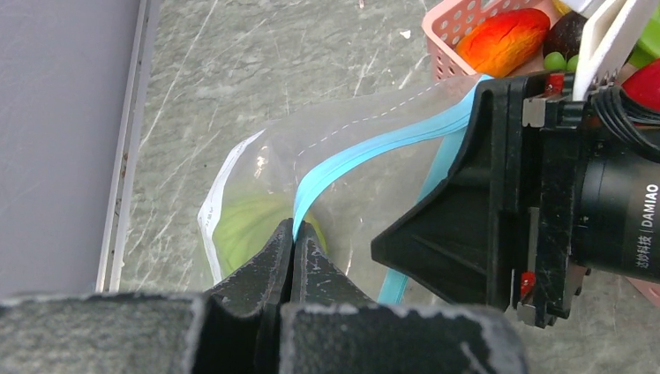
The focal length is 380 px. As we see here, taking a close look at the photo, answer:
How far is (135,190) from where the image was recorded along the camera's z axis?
0.428 metres

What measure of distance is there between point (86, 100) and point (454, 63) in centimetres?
42.6

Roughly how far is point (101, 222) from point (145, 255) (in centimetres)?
9.5

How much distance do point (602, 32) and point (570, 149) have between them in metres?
0.044

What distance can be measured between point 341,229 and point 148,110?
287mm

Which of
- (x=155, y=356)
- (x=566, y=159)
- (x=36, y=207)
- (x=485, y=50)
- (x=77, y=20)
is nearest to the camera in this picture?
(x=155, y=356)

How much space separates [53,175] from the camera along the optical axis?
0.399 meters

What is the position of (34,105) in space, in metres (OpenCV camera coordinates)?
(-0.313, -0.086, 0.386)

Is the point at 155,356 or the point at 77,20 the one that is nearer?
the point at 155,356

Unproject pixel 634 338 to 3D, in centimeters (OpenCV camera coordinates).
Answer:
(22.9, 11.4, 29.4)

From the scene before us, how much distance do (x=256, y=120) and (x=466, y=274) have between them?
0.311 m

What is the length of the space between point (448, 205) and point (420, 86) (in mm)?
247

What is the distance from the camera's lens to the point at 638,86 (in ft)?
0.964

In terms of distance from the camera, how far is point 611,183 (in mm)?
131

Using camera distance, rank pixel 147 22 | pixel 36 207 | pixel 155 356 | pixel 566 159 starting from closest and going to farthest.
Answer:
pixel 155 356 → pixel 566 159 → pixel 36 207 → pixel 147 22

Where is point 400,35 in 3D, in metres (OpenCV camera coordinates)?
(0.077, -0.166, 0.419)

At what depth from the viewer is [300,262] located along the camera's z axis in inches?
3.92

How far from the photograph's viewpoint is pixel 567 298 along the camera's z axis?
0.468 ft

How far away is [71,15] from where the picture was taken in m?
0.446

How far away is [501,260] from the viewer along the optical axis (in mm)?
150

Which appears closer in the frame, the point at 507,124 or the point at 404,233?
the point at 507,124

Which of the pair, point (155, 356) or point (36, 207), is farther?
point (36, 207)

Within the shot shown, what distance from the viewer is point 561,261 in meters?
0.136
